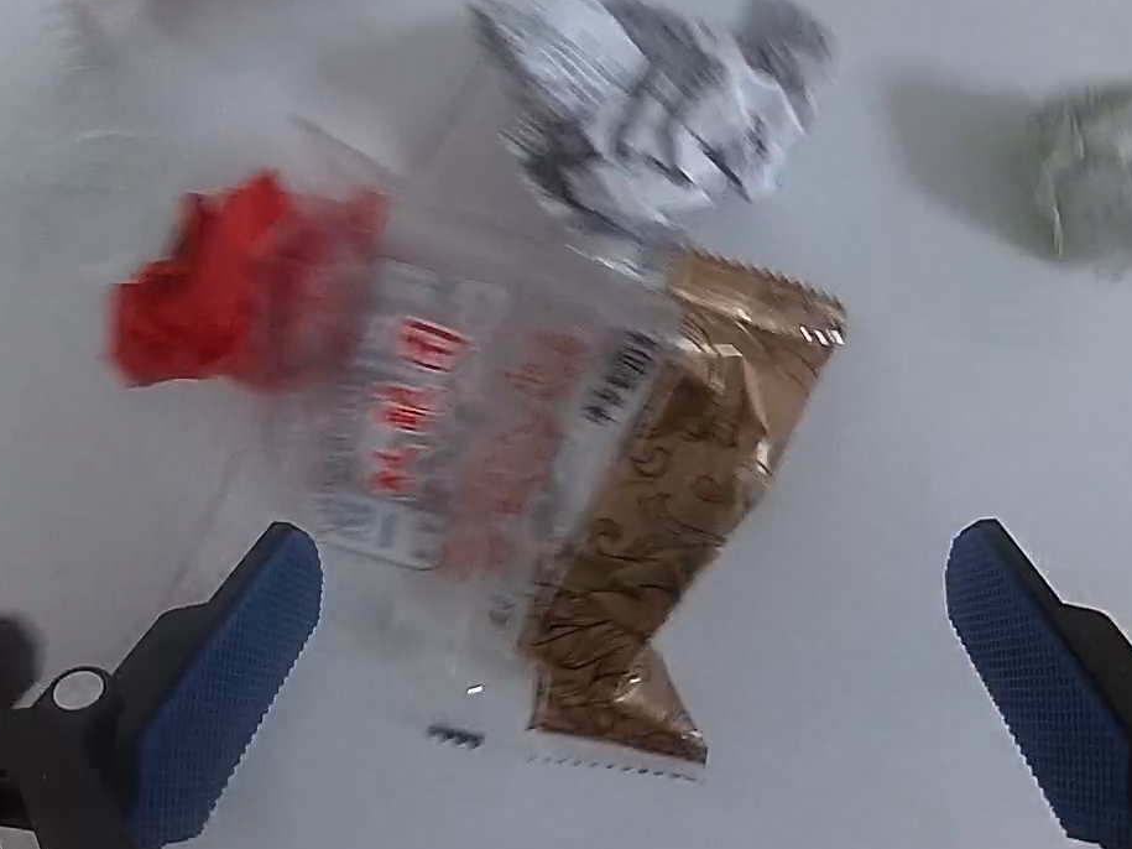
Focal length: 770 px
Based on the image, is the crumpled newspaper ball seen at [660, 95] less than 2cm across? Return JSON. -> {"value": false}
To get to the crumpled newspaper ball seen at [660, 95] in this view, which way must the grey paper ball seen at [1115, 176] slide, left or right? Return JSON. -> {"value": "left"}
